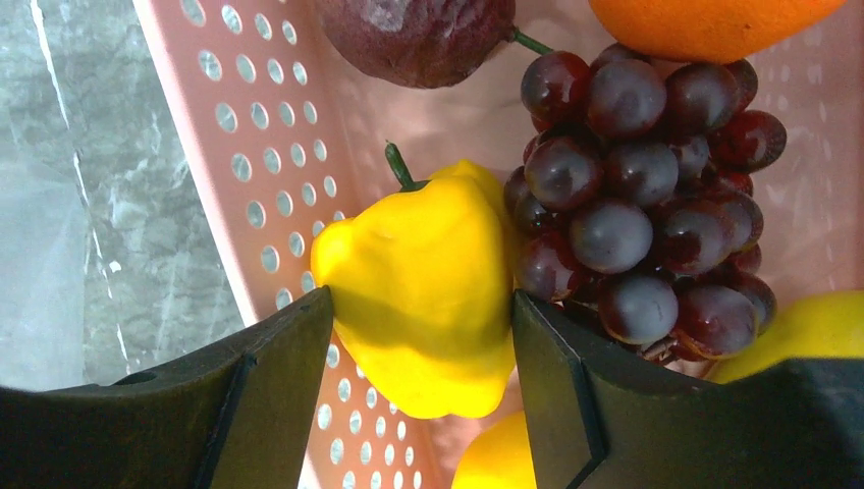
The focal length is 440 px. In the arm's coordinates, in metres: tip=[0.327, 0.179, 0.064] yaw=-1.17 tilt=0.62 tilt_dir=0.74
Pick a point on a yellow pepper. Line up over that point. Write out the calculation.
Yellow pepper: pixel (409, 260)
Where the gripper would land: (422, 298)
Offset right in the picture ≈ -0.002 m
Offset up in the picture ≈ 0.016 m
Picture right, in the arm's axes = (cos(yaw), sin(yaw)) = (cos(-1.17), sin(-1.17)) = (0.390, -0.921)
Picture up, in the arm's axes = (-sin(yaw), cos(yaw)) = (0.921, 0.390)
Move = offset right × picture right + offset up × picture up = -0.002 × (0.390, -0.921) + 0.016 × (0.921, 0.390) = (0.014, 0.008) m
Goal = tip + move = (0.327, 0.179) + (0.014, 0.008) = (0.341, 0.187) m
Distance to move = √(0.014² + 0.008²) = 0.016 m
Already lined up (within 0.02 m)? 0.016 < 0.02, so yes
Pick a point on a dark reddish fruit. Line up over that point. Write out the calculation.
Dark reddish fruit: pixel (748, 145)
Where the gripper would land: (422, 298)
Offset right in the picture ≈ 0.099 m
Offset up in the picture ≈ 0.051 m
Picture right, in the arm's axes = (cos(yaw), sin(yaw)) = (cos(-1.17), sin(-1.17)) = (0.390, -0.921)
Picture up, in the arm's axes = (-sin(yaw), cos(yaw)) = (0.921, 0.390)
Move = offset right × picture right + offset up × picture up = 0.099 × (0.390, -0.921) + 0.051 × (0.921, 0.390) = (0.086, -0.071) m
Goal = tip + move = (0.327, 0.179) + (0.086, -0.071) = (0.413, 0.108) m
Distance to move = √(0.086² + (-0.071)²) = 0.112 m
Already lined up (within 0.02 m)? 0.112 ≥ 0.02, so no
